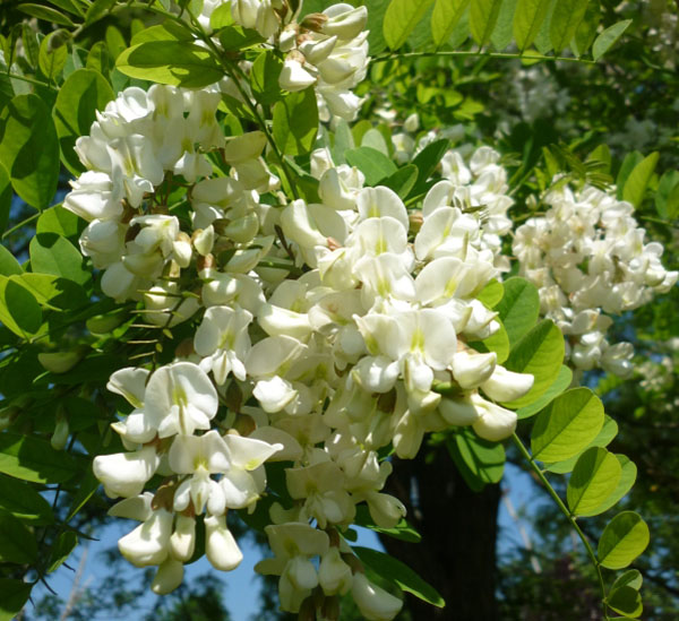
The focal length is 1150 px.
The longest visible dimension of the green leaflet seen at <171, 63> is 3.4cm.
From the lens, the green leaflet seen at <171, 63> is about 36.7cm away.
